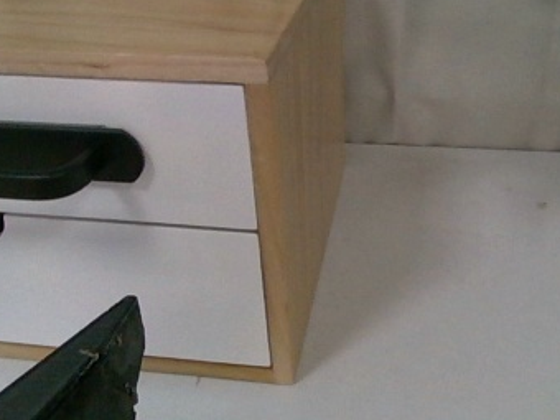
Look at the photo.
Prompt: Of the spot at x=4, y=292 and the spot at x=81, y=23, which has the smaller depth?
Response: spot at x=81, y=23

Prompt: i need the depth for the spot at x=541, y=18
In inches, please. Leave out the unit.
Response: 20.4

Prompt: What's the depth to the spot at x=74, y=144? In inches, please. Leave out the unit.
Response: 12.2

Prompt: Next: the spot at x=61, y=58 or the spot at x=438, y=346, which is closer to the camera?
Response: spot at x=61, y=58

